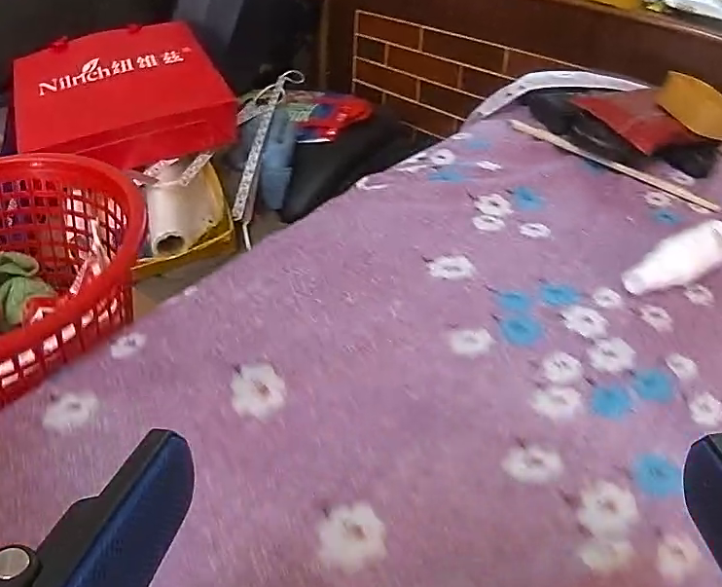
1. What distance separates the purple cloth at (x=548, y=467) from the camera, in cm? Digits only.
22.3
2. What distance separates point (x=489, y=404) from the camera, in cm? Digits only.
25.2
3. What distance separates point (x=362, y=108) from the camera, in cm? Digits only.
104.9
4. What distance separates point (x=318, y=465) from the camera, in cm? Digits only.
22.4
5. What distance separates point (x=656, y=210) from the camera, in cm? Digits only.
40.4
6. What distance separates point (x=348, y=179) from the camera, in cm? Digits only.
103.6
